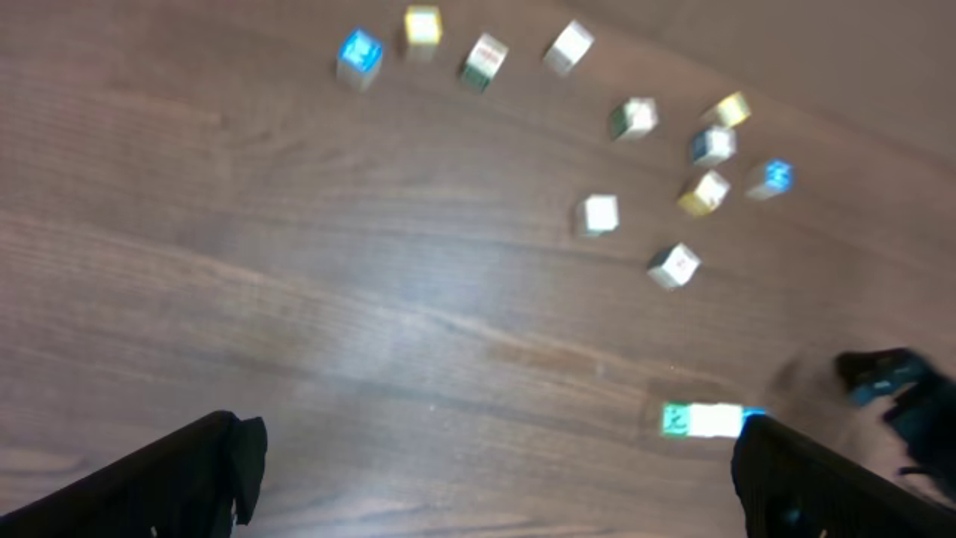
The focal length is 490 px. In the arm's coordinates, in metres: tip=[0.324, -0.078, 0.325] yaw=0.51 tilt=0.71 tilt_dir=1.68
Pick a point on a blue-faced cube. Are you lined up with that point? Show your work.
Blue-faced cube: at (360, 53)
Where the gripper would land if lowered straight down: (351, 381)
Offset right in the picture ≈ -0.011 m
Offset up in the picture ≈ 0.284 m
Picture right, in the arm's axes = (cos(yaw), sin(yaw)) = (cos(0.51), sin(0.51)) = (0.873, 0.488)
Picture up, in the arm's axes = (-sin(yaw), cos(yaw)) = (-0.488, 0.873)
Move = offset right × picture right + offset up × picture up = -0.011 × (0.873, 0.488) + 0.284 × (-0.488, 0.873) = (-0.148, 0.243) m
Target = tip + move = (0.324, -0.078) + (-0.148, 0.243) = (0.176, 0.165) m
Length of the move = √((-0.148)² + 0.243²) = 0.285 m
Lined up (within 0.02 m)? 0.285 ≥ 0.02, so no
